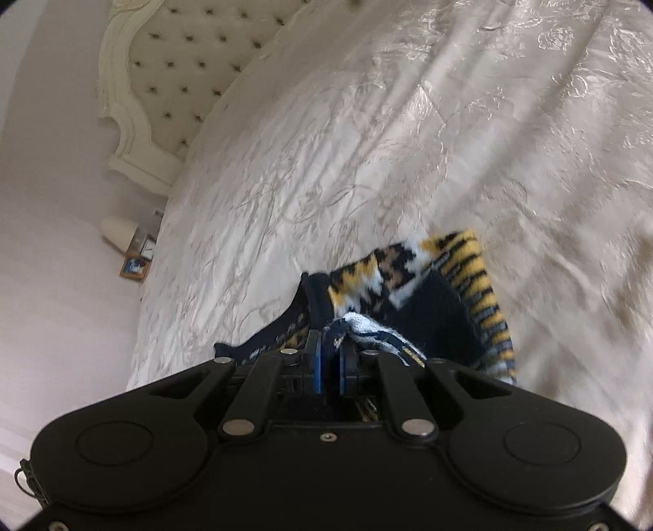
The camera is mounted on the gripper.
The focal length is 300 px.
### Does pixel x=165, y=232 lie beyond 170cm of the camera? Answer yes or no.
No

### Please compare pixel x=127, y=56 and pixel x=304, y=494 and say which is nearer to the camera.
pixel x=304, y=494

### Along the viewing direction, how far away is pixel x=542, y=381, in cm?
12.4

